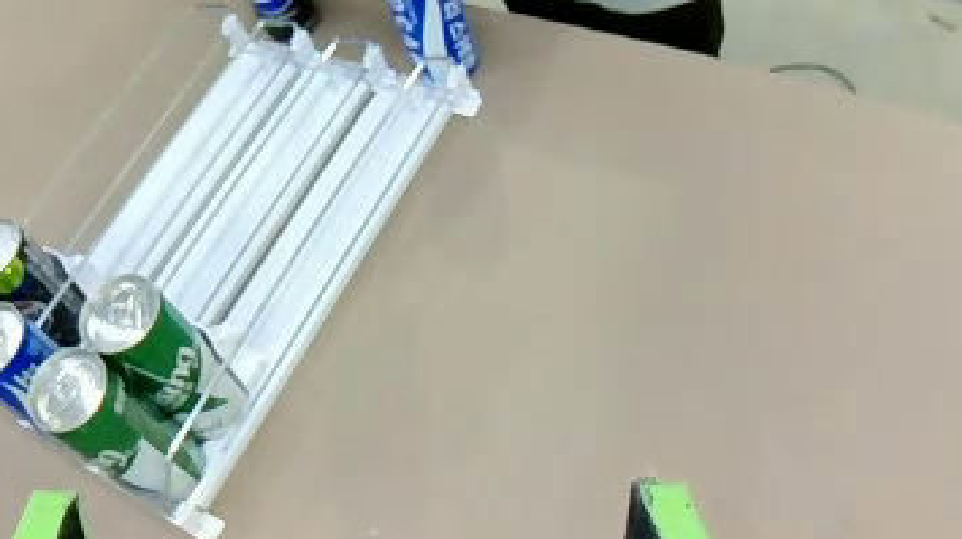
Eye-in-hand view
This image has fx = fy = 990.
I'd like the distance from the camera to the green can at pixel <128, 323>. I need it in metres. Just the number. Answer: 0.537
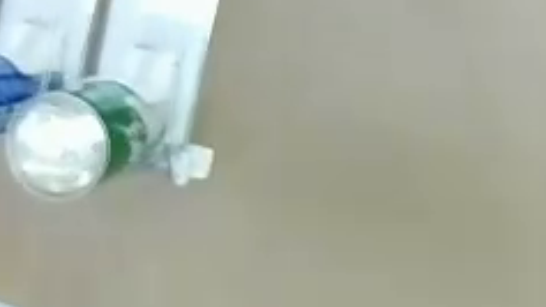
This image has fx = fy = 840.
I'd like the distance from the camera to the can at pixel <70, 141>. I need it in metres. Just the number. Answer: 0.378
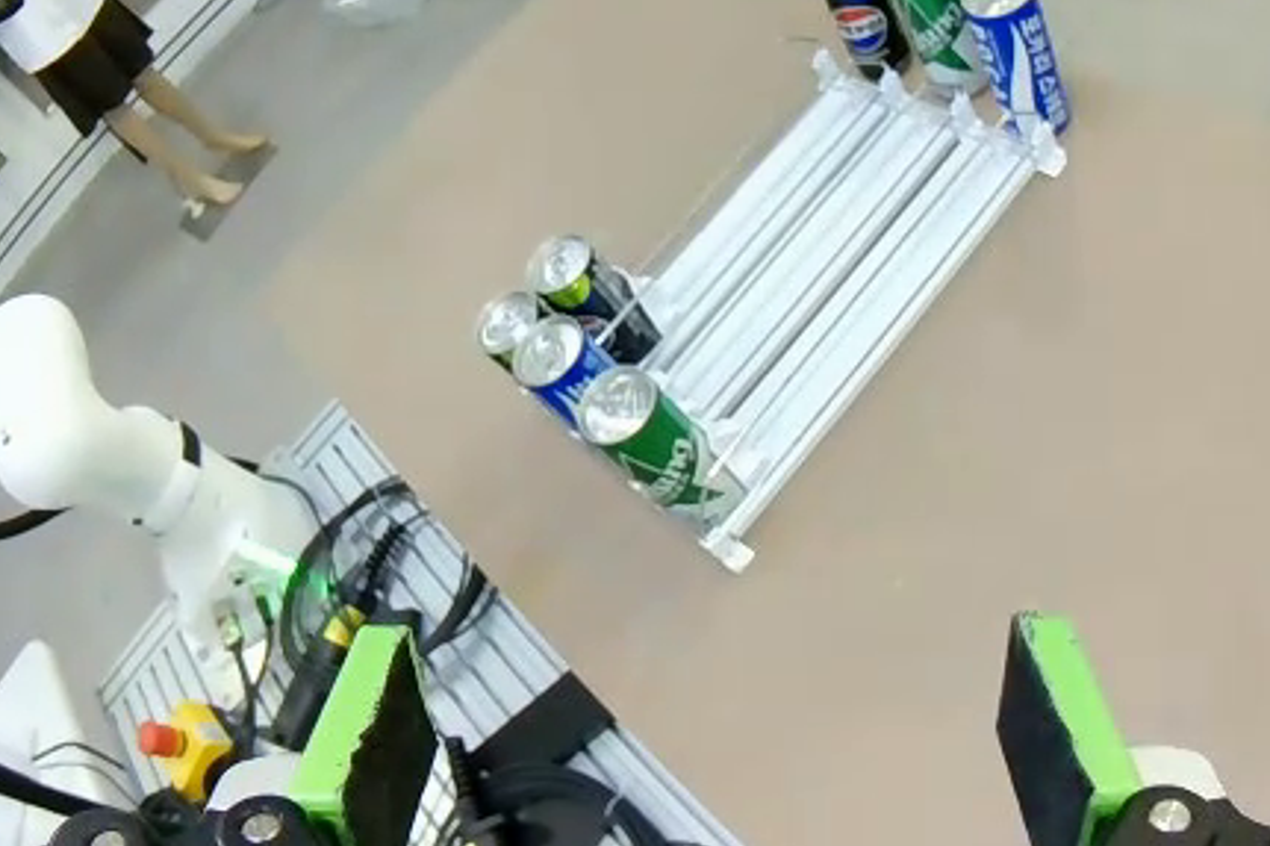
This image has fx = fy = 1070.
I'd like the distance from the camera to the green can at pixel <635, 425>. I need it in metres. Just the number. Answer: 0.606
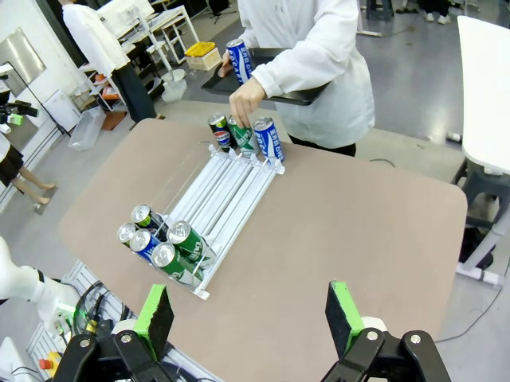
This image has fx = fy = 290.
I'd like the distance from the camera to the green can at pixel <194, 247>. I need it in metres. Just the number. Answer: 0.559
